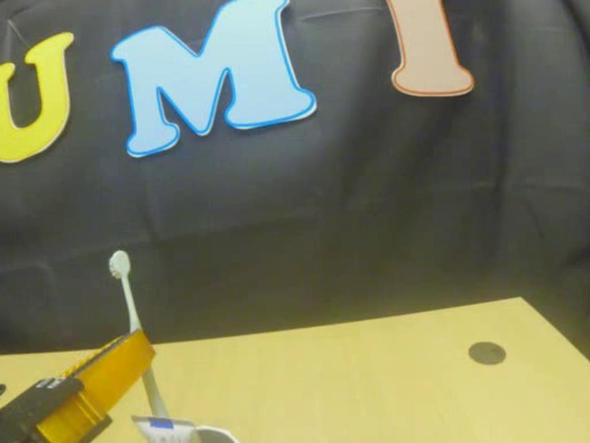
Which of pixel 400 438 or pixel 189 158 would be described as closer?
pixel 400 438

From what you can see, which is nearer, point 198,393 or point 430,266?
point 198,393

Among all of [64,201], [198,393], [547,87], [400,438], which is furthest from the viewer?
[64,201]

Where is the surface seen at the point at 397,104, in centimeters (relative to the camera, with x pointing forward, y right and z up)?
(61.2, 17.4, 24.0)

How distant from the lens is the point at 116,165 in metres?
0.66

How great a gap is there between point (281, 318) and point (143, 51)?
0.67 meters

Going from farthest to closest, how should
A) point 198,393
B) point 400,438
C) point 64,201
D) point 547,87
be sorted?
point 64,201 → point 547,87 → point 198,393 → point 400,438

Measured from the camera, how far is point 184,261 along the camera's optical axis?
68.1cm

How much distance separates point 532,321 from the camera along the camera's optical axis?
0.49m

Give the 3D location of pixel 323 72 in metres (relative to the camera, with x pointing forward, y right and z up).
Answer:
(0.616, 0.051, 0.305)

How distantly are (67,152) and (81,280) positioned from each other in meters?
0.31

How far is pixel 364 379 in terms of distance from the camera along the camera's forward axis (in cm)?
43.0

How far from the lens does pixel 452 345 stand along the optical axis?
0.47 metres

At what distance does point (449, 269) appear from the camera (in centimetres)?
65.6

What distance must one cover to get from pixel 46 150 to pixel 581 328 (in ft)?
3.99

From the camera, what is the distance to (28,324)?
714 mm

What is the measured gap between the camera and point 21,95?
654 mm

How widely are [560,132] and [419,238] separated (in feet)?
1.25

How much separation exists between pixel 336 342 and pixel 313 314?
6.01 inches

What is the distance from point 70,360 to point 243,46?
73.3 cm

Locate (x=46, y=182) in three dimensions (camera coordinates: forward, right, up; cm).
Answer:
(67.2, -52.0, 12.9)

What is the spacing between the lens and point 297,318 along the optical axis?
2.250ft

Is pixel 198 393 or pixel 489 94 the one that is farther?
pixel 489 94
